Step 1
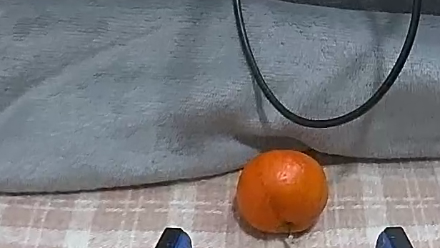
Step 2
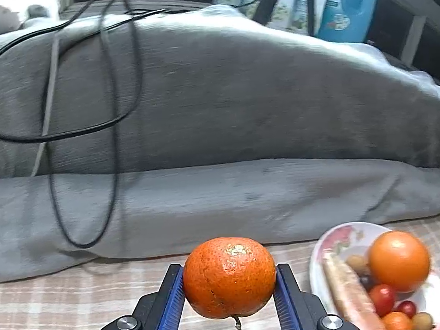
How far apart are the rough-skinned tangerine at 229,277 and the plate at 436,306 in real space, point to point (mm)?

272 millimeters

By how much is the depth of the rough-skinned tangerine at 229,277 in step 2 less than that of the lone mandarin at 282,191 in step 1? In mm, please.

84 millimeters

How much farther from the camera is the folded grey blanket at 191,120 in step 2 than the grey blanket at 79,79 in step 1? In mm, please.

35 millimeters

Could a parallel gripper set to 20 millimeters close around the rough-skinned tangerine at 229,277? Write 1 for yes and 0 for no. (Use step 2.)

0

